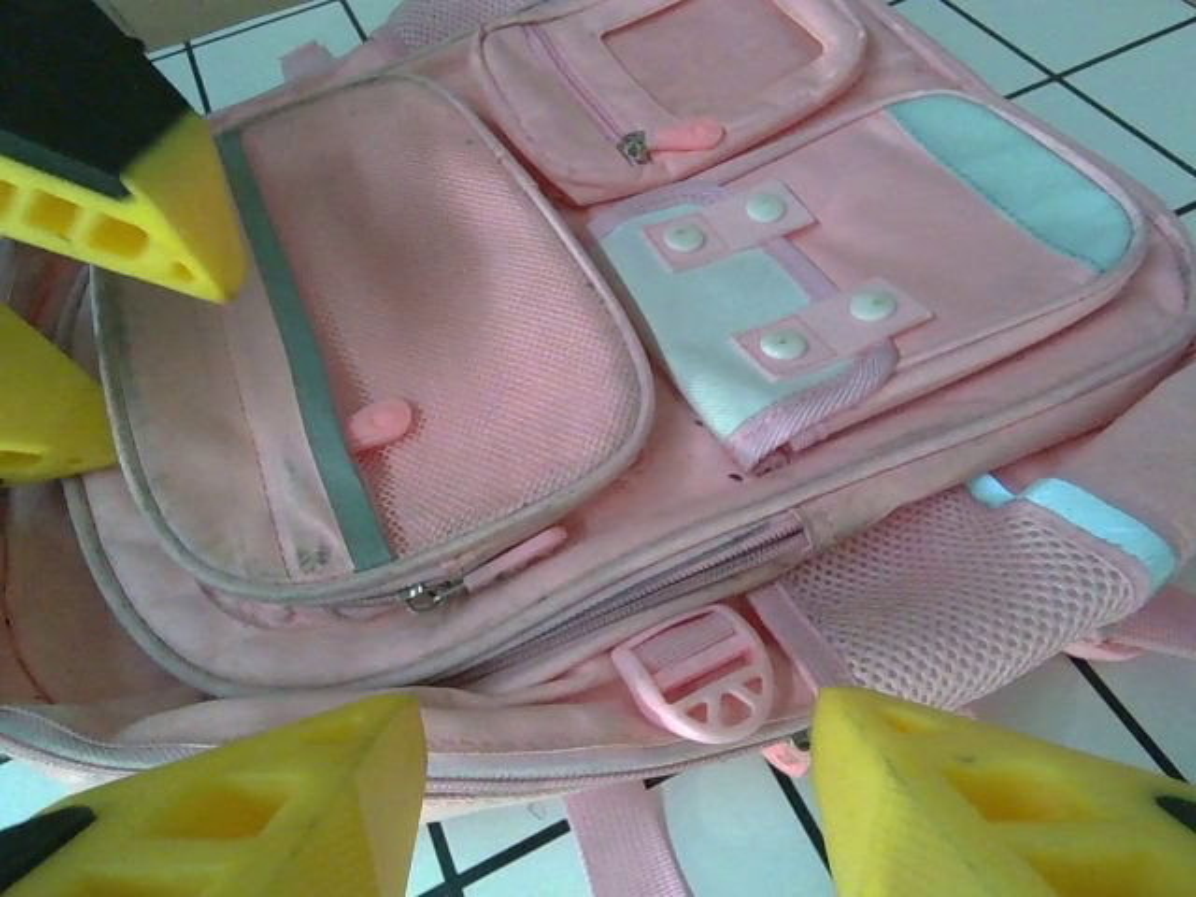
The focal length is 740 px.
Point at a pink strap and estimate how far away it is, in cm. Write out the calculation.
Location: (617, 821)
Opposite edges: (584, 860), (666, 835)
Size in the image = sqrt((666 - 584)^2 + (860 - 835)^2) = 86 px
Physical size: about 2.5 cm
Distance from the camera = focal length * physical size / size in the image = 740 * 2.5 / 86 = 21.5 cm
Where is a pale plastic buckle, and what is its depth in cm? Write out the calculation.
Location: (720, 711)
Opposite edges: (641, 711), (765, 649)
Size in the image = sqrt((765 - 641)^2 + (711 - 649)^2) = 139 px
Physical size: about 3.4 cm
Distance from the camera = focal length * physical size / size in the image = 740 * 3.4 / 139 = 18.1 cm
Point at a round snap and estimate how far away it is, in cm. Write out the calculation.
Location: (778, 344)
Opposite edges: (759, 344), (808, 344)
Size in the image = 808 - 759 = 49 px
Physical size: about 1.5 cm
Distance from the camera = focal length * physical size / size in the image = 740 * 1.5 / 49 = 22.7 cm
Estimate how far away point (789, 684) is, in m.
0.179
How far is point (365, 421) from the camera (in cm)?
21.3
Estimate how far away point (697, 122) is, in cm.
29.6
